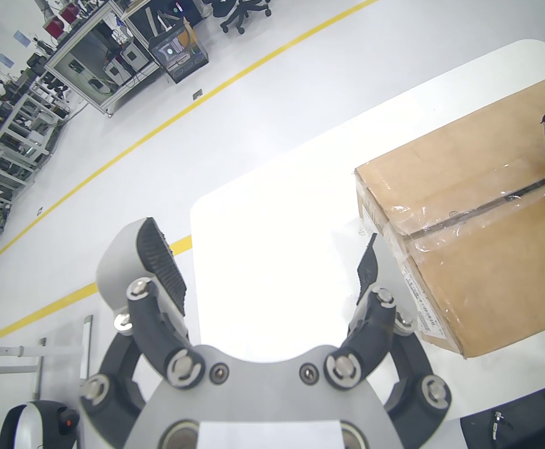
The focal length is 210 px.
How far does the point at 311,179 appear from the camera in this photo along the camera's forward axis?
0.504 m

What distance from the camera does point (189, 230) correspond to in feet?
4.634

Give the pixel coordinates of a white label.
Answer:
(416, 291)

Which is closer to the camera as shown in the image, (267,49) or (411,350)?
(411,350)

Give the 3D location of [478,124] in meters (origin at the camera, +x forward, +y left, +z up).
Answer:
(0.249, -0.255, 0.124)

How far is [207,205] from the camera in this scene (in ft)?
1.950

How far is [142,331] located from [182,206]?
1.600 meters

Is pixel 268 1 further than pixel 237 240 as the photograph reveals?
Yes

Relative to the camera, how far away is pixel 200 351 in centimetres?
6.3

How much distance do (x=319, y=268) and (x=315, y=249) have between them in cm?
4.0

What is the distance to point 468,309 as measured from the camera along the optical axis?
19.0 cm

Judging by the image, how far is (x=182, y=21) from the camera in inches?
77.60

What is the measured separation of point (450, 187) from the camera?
9.09 inches

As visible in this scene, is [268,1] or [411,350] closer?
[411,350]

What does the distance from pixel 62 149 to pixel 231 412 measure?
4.672 meters

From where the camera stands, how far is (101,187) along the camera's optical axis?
2.084 m

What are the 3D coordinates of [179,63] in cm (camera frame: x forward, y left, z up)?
(222.8, 102.9, 178.5)

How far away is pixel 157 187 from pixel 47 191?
234.4 cm
